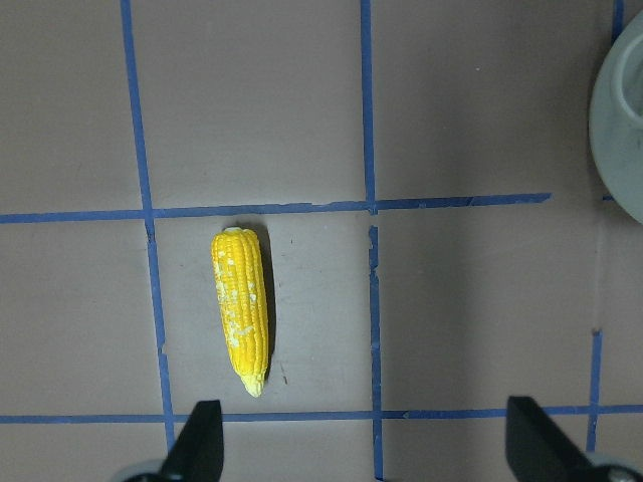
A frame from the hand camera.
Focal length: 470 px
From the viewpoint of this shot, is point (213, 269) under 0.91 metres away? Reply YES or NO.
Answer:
YES.
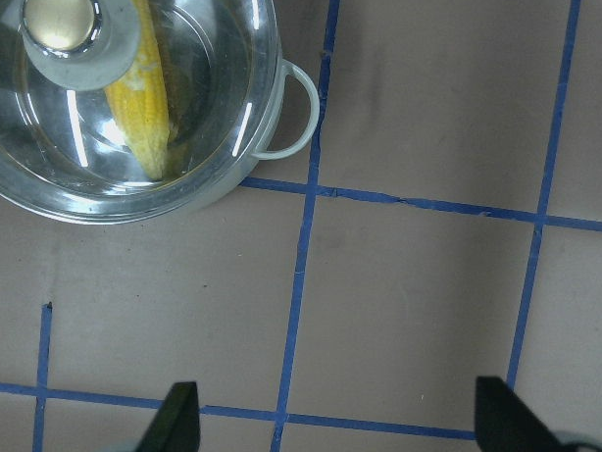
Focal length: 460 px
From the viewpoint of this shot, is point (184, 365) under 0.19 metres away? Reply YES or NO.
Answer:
NO.
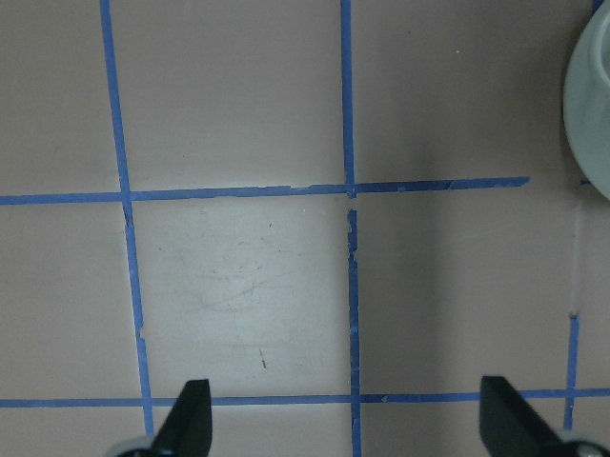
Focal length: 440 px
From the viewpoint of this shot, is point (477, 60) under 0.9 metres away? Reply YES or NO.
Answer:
YES.
